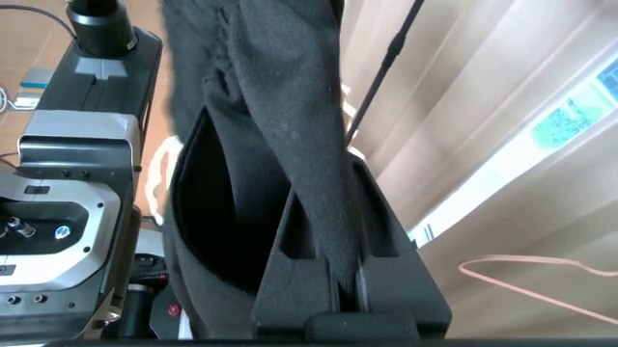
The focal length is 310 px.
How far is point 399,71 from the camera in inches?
48.29

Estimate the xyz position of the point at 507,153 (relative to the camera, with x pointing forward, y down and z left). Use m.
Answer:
(0.741, -0.048, -0.487)

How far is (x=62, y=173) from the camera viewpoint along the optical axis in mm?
428

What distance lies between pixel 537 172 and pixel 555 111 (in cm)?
13.0

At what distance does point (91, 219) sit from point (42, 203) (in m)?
0.066

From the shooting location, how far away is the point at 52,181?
0.411 metres

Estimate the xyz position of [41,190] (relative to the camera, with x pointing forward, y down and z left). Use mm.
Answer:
(400, 22, 348)

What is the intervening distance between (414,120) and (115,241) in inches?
39.33

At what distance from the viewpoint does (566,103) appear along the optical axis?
60.9 centimetres

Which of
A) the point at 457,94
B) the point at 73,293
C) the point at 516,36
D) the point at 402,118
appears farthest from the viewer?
the point at 402,118

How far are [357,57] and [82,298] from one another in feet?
5.122

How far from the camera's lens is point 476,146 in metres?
0.844

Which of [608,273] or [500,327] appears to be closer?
[608,273]

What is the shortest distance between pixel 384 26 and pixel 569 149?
974mm

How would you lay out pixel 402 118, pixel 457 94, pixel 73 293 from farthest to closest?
pixel 402 118
pixel 457 94
pixel 73 293

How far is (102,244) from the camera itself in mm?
385

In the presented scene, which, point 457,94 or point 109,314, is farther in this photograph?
point 457,94

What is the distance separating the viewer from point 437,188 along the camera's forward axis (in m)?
1.009

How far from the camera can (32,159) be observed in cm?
43.1

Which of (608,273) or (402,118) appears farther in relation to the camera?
(402,118)

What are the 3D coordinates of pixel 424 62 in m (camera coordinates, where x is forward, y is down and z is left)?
(1.062, -0.386, -0.408)

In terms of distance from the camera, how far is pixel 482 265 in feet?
2.645

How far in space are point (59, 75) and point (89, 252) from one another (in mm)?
315
